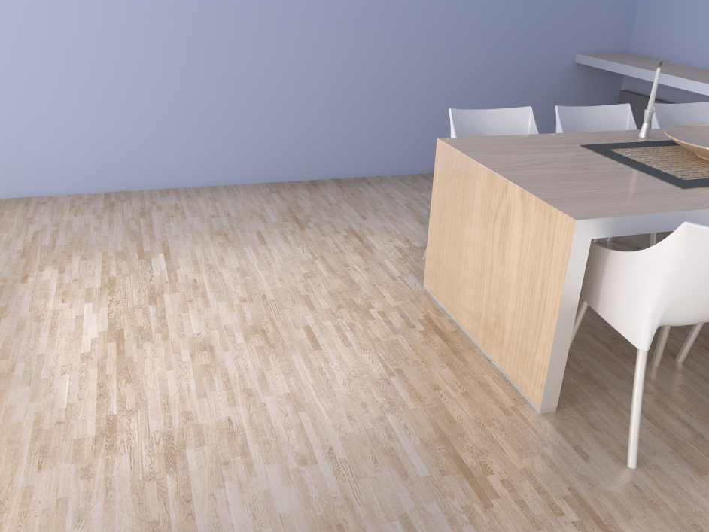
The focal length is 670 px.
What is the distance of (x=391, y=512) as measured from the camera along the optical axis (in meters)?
1.88

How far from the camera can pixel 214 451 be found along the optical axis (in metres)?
2.08

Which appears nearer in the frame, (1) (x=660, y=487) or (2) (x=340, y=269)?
(1) (x=660, y=487)

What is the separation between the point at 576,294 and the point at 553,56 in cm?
318

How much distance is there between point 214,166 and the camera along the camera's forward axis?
14.3 feet

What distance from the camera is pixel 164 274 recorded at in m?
3.18

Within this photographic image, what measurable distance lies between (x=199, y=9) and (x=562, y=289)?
2.89m

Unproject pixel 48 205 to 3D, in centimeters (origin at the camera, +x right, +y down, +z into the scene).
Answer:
(-182, -36, 395)

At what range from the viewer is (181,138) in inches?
166

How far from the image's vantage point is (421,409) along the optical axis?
7.59 feet

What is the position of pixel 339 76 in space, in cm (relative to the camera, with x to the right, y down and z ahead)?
(-10, -125, 437)

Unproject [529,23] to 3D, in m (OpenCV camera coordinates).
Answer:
(1.22, -1.69, 4.64)

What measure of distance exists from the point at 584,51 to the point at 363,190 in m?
1.97

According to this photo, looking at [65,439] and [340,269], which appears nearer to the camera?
[65,439]

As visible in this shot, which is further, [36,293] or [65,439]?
[36,293]

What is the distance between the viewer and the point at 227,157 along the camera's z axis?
4361 mm

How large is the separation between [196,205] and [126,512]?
2472 millimetres

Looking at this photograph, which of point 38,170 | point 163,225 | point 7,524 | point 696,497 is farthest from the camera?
point 38,170

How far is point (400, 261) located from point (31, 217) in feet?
6.93

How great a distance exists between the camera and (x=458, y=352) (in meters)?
2.66

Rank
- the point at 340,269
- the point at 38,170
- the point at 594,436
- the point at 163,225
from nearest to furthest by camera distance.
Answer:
the point at 594,436
the point at 340,269
the point at 163,225
the point at 38,170

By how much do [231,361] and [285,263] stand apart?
0.91 meters

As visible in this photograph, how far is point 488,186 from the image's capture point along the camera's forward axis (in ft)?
8.21
